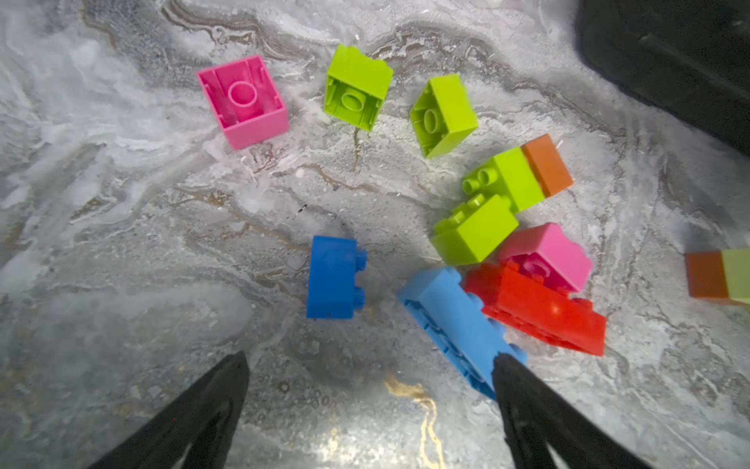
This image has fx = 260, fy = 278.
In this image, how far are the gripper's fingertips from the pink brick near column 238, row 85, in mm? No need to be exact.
134
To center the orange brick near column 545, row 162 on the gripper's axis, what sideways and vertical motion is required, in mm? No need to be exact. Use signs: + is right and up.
[101, 49]
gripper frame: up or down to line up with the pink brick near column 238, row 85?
up
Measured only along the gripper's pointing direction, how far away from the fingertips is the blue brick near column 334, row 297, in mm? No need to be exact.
22
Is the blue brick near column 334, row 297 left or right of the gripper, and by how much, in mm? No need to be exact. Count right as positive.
-15
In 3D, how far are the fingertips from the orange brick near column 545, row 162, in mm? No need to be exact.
141
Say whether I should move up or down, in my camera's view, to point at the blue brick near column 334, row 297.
up
